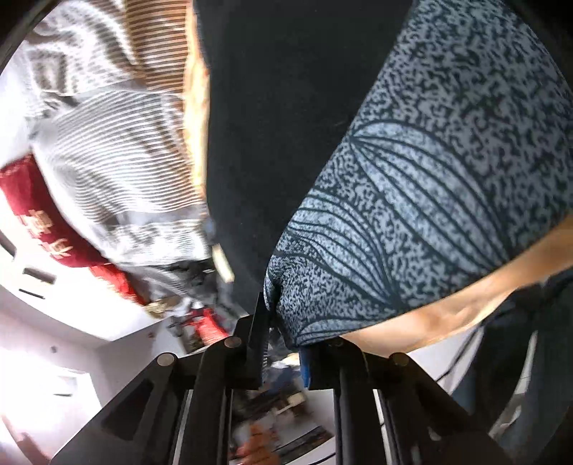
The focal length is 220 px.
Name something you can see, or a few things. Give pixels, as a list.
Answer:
- waistband (256, 131)
- black fabric (279, 107)

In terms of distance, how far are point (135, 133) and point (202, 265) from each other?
644mm

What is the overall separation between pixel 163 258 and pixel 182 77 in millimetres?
705

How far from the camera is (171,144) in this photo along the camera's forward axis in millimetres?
432

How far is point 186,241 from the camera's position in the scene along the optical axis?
744 millimetres

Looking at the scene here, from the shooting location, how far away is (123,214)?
60.3 cm

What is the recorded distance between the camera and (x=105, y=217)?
57.8 cm

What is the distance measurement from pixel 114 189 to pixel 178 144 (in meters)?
0.287

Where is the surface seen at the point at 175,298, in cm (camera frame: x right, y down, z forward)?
(-69.9, 35.7, 128.3)

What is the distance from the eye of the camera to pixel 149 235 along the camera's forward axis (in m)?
0.690

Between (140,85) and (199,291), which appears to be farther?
(199,291)

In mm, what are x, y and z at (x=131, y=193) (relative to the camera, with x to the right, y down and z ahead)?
(-452, -149, 532)

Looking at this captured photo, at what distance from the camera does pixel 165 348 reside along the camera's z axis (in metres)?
2.694

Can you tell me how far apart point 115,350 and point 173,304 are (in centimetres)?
196.1

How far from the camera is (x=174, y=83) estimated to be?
0.316 meters

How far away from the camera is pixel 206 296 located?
90.3cm

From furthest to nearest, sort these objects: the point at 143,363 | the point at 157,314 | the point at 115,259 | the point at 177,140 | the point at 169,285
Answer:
the point at 143,363 → the point at 157,314 → the point at 169,285 → the point at 115,259 → the point at 177,140

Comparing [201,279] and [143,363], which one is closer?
[201,279]
